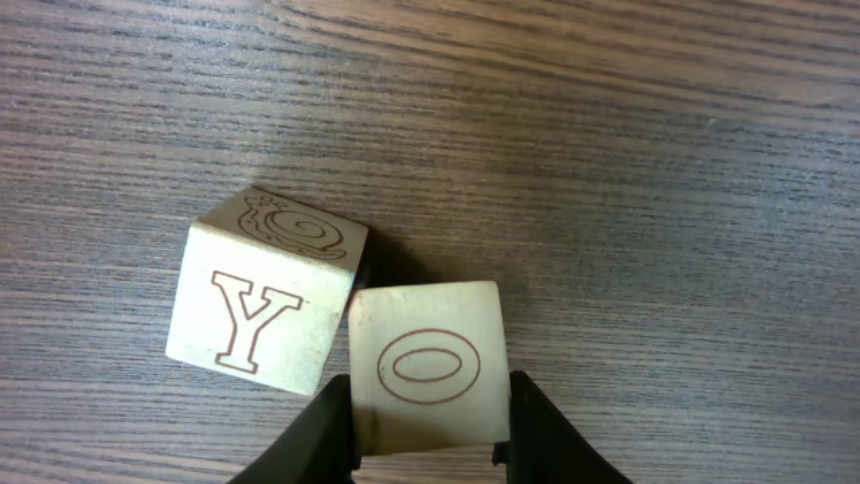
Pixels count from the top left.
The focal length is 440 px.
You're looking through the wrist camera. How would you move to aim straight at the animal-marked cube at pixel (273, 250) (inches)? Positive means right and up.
[-1.1, +1.4]
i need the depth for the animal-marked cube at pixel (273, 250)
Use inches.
3.1
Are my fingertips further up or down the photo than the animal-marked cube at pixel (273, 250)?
down
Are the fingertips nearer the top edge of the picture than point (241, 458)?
yes
